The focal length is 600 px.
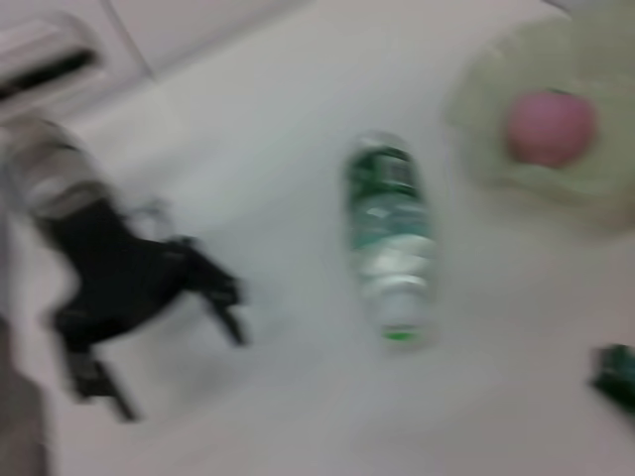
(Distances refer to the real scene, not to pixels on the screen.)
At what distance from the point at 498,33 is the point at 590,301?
35.0cm

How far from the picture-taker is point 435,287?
1.395 feet

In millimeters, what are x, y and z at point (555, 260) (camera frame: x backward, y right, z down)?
(-408, 156, 14)

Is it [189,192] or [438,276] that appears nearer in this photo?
[438,276]

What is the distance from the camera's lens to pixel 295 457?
1.216 feet

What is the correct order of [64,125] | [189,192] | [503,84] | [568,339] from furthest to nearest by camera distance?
[64,125]
[189,192]
[503,84]
[568,339]

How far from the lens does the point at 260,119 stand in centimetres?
65.9

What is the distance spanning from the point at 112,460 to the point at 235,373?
9.9 cm

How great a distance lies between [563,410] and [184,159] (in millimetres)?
464

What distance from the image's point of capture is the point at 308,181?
556 millimetres

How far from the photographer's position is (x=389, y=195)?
0.419m

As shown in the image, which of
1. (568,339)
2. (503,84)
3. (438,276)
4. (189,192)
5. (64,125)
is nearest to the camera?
(568,339)

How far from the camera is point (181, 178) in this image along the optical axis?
629 millimetres

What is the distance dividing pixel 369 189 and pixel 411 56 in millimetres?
280

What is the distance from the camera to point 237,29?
2.742 ft

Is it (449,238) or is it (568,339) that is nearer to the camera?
(568,339)

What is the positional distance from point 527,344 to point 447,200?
0.146 meters

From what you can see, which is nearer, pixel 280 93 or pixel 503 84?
pixel 503 84

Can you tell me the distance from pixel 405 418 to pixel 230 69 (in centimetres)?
54.3

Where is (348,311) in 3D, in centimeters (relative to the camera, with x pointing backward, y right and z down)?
(-43.5, 1.8, 5.3)

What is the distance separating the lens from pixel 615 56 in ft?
1.639

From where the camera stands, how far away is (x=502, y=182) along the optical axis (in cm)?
47.3

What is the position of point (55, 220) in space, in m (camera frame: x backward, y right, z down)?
(-0.383, -0.170, -0.012)
